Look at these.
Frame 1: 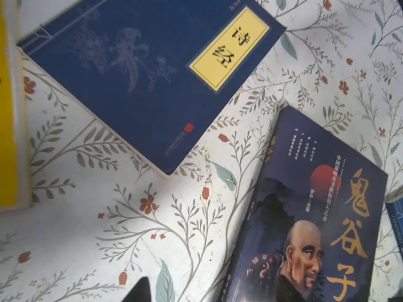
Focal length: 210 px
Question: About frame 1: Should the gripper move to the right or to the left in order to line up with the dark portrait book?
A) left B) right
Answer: B

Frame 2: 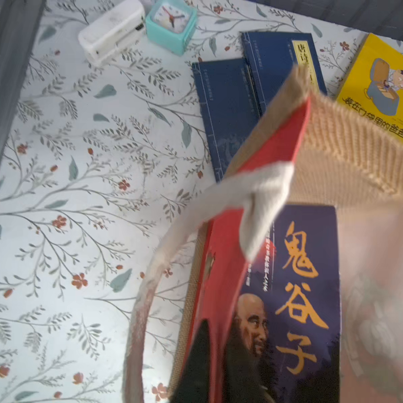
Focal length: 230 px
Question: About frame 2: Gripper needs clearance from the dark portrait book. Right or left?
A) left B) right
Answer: A

